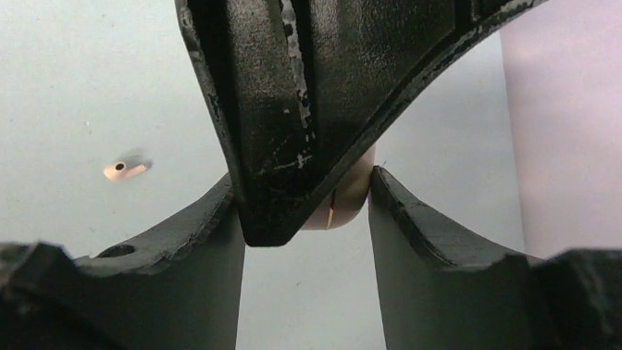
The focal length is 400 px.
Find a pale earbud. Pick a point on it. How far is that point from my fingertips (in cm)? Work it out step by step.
Where the fingertips would meet: at (310, 175), depth ≈ 14.9 cm
Pale earbud: at (118, 171), depth ≈ 32.0 cm
Forward = object depth - fingertip depth = 32.0 - 14.9 = 17.1 cm
Right of the fingertips ≈ -15.5 cm
Down from the fingertips ≈ 1.7 cm
Total distance = sqrt(forward^2 + right^2 + down^2) = sqrt(17.1^2 + (-15.5)^2 + 1.7^2) = 23.1 cm
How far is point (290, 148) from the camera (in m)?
0.094
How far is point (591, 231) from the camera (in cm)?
49.4
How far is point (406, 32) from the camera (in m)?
0.082
